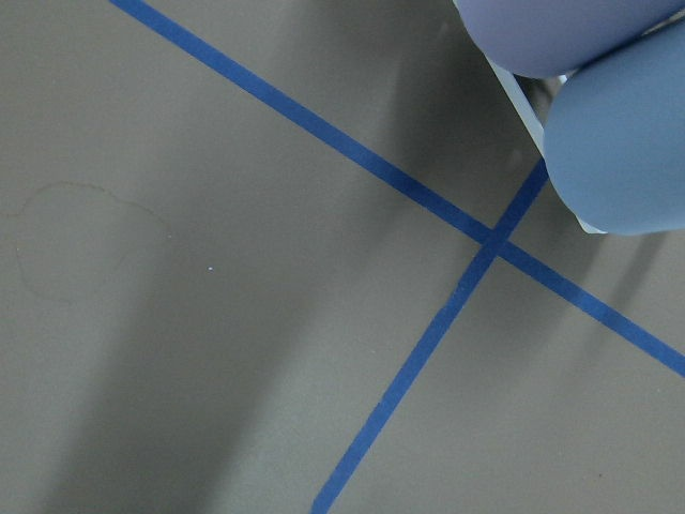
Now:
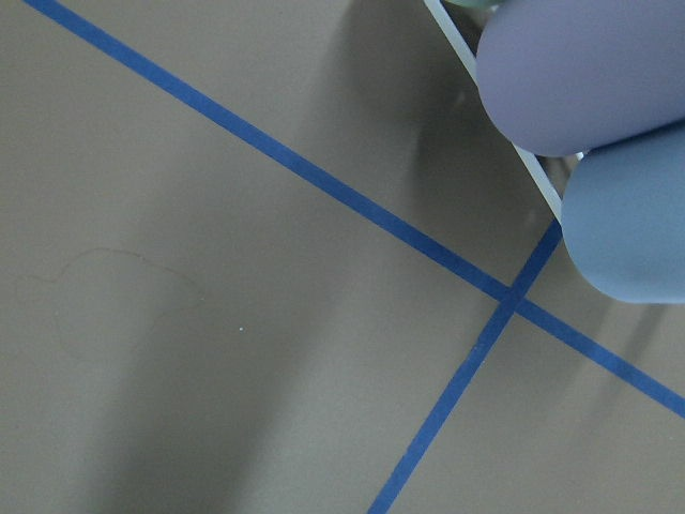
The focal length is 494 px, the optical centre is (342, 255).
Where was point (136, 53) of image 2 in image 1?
out of view
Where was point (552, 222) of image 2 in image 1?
[538, 161]
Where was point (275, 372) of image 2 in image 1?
[246, 314]
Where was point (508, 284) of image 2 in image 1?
[491, 226]
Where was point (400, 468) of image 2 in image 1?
[375, 416]
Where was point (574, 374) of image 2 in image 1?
[558, 321]
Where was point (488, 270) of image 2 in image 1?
[470, 211]
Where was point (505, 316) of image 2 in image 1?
[487, 259]
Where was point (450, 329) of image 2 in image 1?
[429, 272]
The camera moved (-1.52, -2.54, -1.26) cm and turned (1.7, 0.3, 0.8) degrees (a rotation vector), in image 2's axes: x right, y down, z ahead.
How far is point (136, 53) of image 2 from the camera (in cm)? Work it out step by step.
In image 1: out of view, so can't triangulate
Estimated depth ≈ 27.6 cm
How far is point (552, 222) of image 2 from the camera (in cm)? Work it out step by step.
In image 1: (538, 161)
Lens distortion: small
Corrected for the turn = (538, 161) rotated by (-1.7, -0.3, -0.8) degrees = (533, 174)
Parallax in y = 174 - 222 = -48 px
Pixels from centre = 174 - 255 = -81 px
Depth = (focal length × move down - pixels from centre × move ahead) / parallax = (494 × (-2.54) - (-81) × (-1.26)) / (-48) = (-1254.76 - 102.06) / (-48) = -1356.82 / (-48) = 28.3 cm
